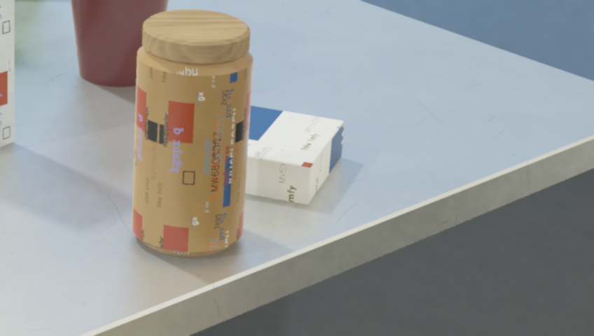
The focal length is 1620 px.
Operator: distance from the jar near 191,131 to the point at 326,80 in centimetres? Answer in JSON.
Robot: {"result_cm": 36.8}
Operator: How far away does the point at 202,312 sit from the point where this was shot in centimetres? Answer in JSON.
Robot: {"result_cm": 98.4}
Operator: Depth reading at the jar near 191,131 in centimetres? Answer in JSON.
Robot: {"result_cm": 97.7}
Operator: Measure the box near 291,153 to the point at 258,4, straight line. In centimetres, please. Answer in JSON.
Robot: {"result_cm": 42.6}
Operator: Say which is nearer to the lens: the point at 377,191 or the point at 326,80. Answer in JSON.
Robot: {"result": "point at 377,191"}
Operator: Say which is nearer to the lens: the point at 141,1 or the point at 306,244. Answer in JSON.
Robot: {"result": "point at 306,244"}
